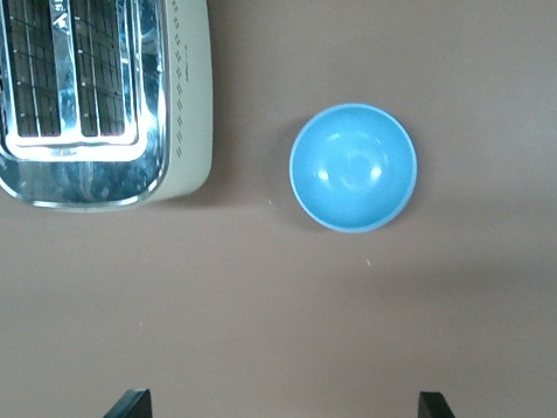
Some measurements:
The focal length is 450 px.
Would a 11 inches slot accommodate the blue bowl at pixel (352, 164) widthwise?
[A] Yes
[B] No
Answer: A
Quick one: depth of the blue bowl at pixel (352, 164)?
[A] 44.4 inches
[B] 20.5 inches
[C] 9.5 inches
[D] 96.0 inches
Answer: B
